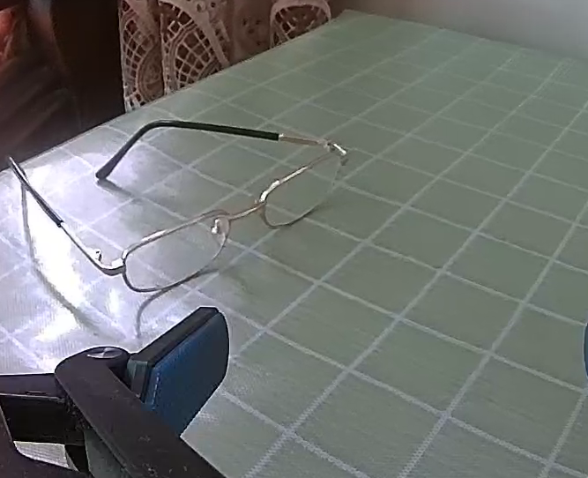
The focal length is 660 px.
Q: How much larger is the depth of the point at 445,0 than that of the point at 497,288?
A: around 311 millimeters
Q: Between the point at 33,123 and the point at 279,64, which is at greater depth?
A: the point at 33,123
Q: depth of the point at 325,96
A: around 415 millimeters
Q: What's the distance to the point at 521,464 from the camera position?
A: around 186 millimeters
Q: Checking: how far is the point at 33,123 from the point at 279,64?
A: around 358 millimeters
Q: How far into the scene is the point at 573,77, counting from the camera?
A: around 442 millimeters
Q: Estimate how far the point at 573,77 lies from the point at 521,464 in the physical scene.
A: around 346 millimeters
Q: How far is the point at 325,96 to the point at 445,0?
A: around 231 millimeters
